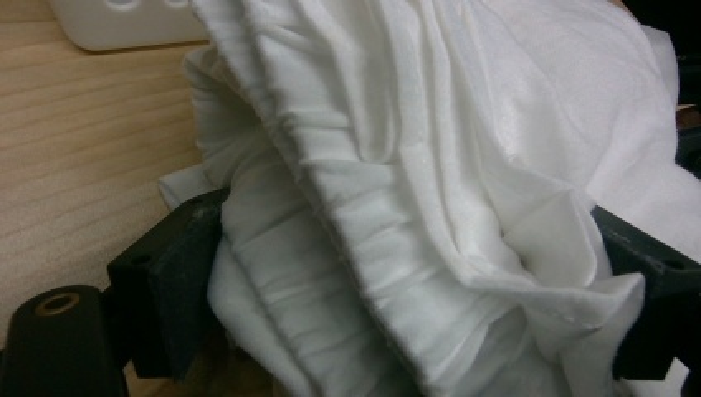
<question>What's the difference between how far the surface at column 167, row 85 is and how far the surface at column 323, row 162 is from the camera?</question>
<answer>~2.1 inches</answer>
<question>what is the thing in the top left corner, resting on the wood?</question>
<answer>part of a white object with rounded holes or dimples</answer>
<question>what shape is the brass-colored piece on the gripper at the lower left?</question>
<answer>a round ring</answer>
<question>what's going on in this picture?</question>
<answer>a black robot gripper is around a bunched-up white cloth with gathered edges, above a light wooden surface.</answer>
